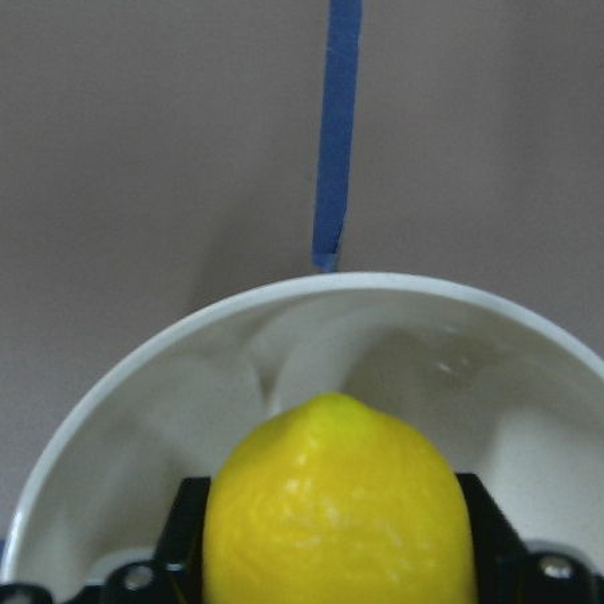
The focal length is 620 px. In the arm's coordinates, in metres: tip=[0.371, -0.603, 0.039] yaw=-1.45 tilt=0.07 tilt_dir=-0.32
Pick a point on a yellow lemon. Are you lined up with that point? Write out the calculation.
Yellow lemon: at (336, 506)
Spot straight below the gripper: (327, 506)
Gap right in the picture ≈ -0.002 m
Gap up in the picture ≈ 0.016 m
Picture right, in the arm's axes = (cos(yaw), sin(yaw)) = (cos(-1.45), sin(-1.45)) = (0.121, -0.993)
Picture up, in the arm's axes = (-sin(yaw), cos(yaw)) = (0.993, 0.121)
Move = gap right * picture right + gap up * picture up = -0.002 * (0.121, -0.993) + 0.016 * (0.993, 0.121) = (0.016, 0.004) m
New position = tip + move = (0.371, -0.603) + (0.016, 0.004) = (0.387, -0.599) m
Length of the move = sqrt(0.016^2 + 0.004^2) = 0.016 m
Lined up (within 0.02 m)? 0.016 < 0.02, so yes
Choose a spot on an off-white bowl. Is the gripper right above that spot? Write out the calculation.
Off-white bowl: at (524, 409)
Spot straight below the gripper: (327, 506)
Gap right in the picture ≈ 0.067 m
Gap up in the picture ≈ 0.015 m
Picture right, in the arm's axes = (cos(yaw), sin(yaw)) = (cos(-1.45), sin(-1.45)) = (0.121, -0.993)
Picture up, in the arm's axes = (-sin(yaw), cos(yaw)) = (0.993, 0.121)
Move = gap right * picture right + gap up * picture up = 0.067 * (0.121, -0.993) + 0.015 * (0.993, 0.121) = (0.023, -0.065) m
New position = tip + move = (0.371, -0.603) + (0.023, -0.065) = (0.394, -0.668) m
Length of the move = sqrt(0.023^2 + (-0.065)^2) = 0.069 m
Lined up (within 0.02 m)? 0.069 >= 0.02, so no
